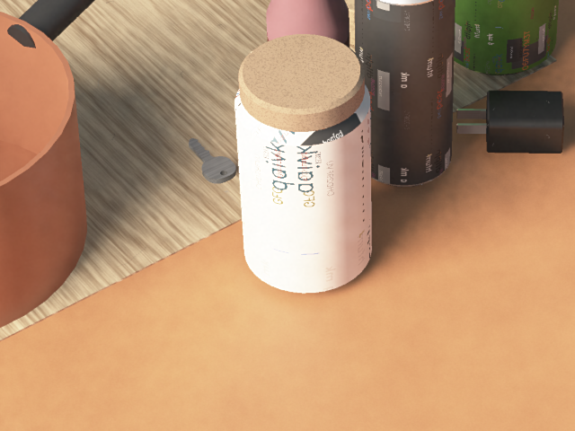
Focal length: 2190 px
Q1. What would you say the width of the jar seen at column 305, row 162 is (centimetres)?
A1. 7 centimetres

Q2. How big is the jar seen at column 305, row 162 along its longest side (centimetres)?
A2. 14 centimetres

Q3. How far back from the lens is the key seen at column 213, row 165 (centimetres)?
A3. 122 centimetres

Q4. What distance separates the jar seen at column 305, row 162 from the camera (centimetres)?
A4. 108 centimetres

